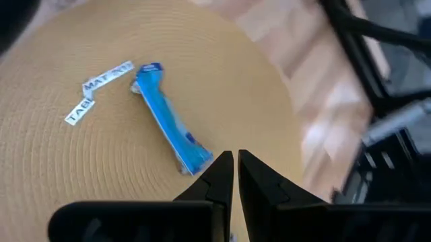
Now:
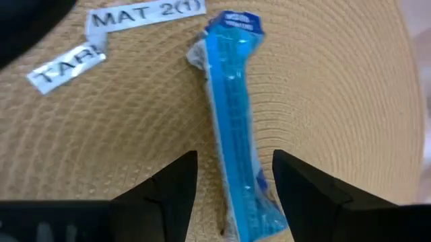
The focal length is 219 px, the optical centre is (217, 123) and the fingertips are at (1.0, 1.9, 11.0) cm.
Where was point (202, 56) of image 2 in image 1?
[138, 88]
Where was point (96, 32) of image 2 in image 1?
[88, 92]
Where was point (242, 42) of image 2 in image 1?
[154, 76]
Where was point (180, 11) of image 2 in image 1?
[121, 71]
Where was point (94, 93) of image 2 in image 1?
[95, 119]
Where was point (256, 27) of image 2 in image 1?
[159, 67]
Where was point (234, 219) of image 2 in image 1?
[179, 156]
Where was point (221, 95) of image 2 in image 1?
[152, 102]
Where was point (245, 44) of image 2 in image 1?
[156, 77]
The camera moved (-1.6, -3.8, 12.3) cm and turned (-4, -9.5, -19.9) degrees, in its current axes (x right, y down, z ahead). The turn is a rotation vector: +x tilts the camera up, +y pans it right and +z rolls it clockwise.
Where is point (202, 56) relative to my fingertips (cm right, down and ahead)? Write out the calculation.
In image 1: (138, 88)
Lens distortion: small
Corrected for the turn = (138, 88) rotated by (4, 9.5, 19.9) degrees = (194, 56)
Shift in x = 194 - 202 = -8 px, too small to triangulate
Depth: about 9.3 cm
Right of the camera = (x - centre x) * depth / focal length = (202 - 217) * 9.3 / 219 = -0.6 cm
Down from the camera = (y - centre y) * depth / focal length = (56 - 123) * 9.3 / 219 = -2.8 cm
Offset = (right, down, depth) - fingertips = (-0.6, -2.8, 9.3) - (1.0, 1.9, 11.0) = (-1.6, -4.7, -1.7) cm
Would the fingertips close on that exact spot? no
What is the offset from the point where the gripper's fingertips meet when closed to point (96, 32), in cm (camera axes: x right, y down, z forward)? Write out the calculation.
In image 1: (88, 92)
Lens distortion: small
Corrected for the turn = (88, 92) rotated by (4, 9.5, 19.9) degrees = (150, 45)
Shift in x = 150 - 96 = 54 px
Pixels from centre = 150 - 217 = -67 px
Depth = (focal length * move right - pixels from centre * move ahead) / shift = (219 * (-1.6) - (-67) * 12.3) / 54 = (-350.4 - (-824.1)) / 54 = 473.7 / 54 = 8.8 cm
Right of the camera = (x - centre x) * depth / focal length = (96 - 217) * 8.8 / 219 = -4.9 cm
Down from the camera = (y - centre y) * depth / focal length = (32 - 123) * 8.8 / 219 = -3.7 cm
Offset = (right, down, depth) - fingertips = (-4.9, -3.7, 8.8) - (1.0, 1.9, 11.0) = (-5.9, -5.6, -2.2) cm
Would the fingertips close on that exact spot? no
